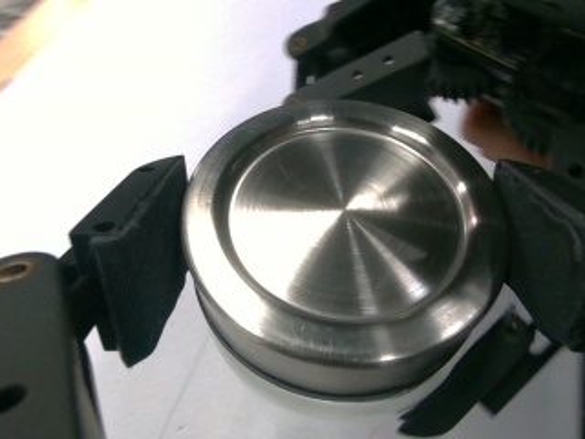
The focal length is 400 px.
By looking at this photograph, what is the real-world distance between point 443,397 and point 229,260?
63 mm

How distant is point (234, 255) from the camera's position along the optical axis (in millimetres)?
83

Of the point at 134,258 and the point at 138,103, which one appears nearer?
the point at 134,258

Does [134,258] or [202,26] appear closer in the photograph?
[134,258]

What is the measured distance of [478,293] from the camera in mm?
77

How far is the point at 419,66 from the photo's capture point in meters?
0.112

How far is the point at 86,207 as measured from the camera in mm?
307

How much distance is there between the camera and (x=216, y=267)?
0.267 feet

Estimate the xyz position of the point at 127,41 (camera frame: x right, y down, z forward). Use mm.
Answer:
(-166, -180, 408)

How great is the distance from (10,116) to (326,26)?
36.8 cm

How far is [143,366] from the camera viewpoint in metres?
0.239

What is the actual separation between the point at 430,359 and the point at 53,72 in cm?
45.2

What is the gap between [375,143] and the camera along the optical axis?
0.096m

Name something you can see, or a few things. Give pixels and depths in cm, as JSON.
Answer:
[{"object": "lid", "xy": [342, 235], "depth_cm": 8.5}]

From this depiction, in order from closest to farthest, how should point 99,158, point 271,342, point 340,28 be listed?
1. point 271,342
2. point 340,28
3. point 99,158

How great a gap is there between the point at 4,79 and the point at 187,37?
187 mm

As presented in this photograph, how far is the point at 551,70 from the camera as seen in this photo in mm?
89

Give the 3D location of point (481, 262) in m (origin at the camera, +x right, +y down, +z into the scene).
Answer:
(0.040, 0.009, 0.081)
